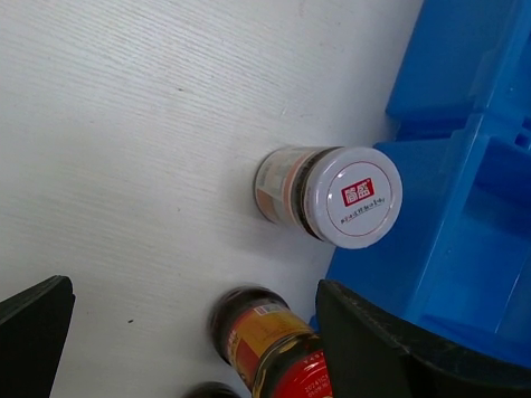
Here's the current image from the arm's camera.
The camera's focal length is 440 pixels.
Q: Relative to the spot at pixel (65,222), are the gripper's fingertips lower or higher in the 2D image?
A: Lower
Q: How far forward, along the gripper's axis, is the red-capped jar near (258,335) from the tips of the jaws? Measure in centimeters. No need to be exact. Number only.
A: 5
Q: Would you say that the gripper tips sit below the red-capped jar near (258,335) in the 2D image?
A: No
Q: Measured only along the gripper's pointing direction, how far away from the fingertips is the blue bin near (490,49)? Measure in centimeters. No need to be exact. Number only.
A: 17
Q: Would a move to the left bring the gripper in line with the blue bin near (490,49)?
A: No
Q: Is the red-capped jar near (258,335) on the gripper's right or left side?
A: right
